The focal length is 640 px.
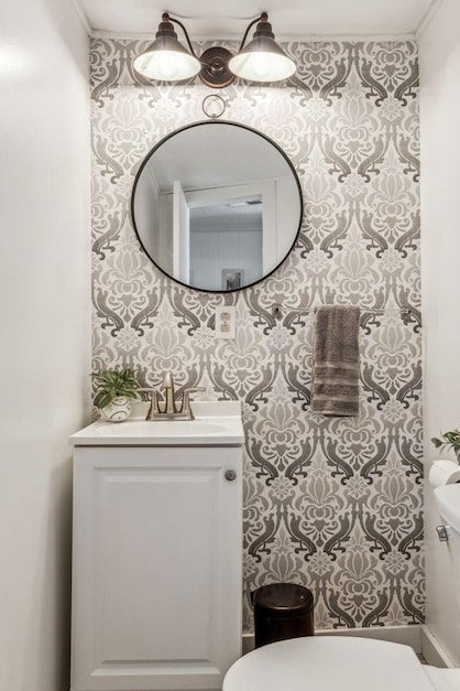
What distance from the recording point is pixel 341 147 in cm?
236

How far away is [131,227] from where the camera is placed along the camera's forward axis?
7.73ft

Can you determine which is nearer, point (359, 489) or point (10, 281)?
point (10, 281)

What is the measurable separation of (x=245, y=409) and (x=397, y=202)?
37.3 inches

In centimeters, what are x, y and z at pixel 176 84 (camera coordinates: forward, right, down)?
(236, -19, -95)

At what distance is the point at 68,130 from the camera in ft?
6.70

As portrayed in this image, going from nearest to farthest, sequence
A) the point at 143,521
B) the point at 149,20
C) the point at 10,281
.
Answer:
the point at 10,281
the point at 143,521
the point at 149,20

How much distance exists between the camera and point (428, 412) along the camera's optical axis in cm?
226

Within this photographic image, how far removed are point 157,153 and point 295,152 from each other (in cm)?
50

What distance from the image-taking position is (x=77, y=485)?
6.19ft

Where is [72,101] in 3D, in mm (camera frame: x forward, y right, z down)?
(2088, -506, -782)

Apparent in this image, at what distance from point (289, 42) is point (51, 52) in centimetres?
93

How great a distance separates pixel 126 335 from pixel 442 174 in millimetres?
1223

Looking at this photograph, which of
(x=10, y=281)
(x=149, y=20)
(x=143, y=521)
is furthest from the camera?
(x=149, y=20)

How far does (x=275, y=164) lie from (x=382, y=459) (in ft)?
3.76

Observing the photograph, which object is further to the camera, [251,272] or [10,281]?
[251,272]

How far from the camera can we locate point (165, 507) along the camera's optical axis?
189cm

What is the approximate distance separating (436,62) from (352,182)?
18.7 inches

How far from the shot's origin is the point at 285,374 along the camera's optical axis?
2.34 meters

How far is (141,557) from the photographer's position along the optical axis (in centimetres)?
189

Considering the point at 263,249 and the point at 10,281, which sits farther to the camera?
the point at 263,249

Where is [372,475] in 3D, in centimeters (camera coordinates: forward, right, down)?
(233, 52, 48)

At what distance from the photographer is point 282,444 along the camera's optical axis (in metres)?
2.33
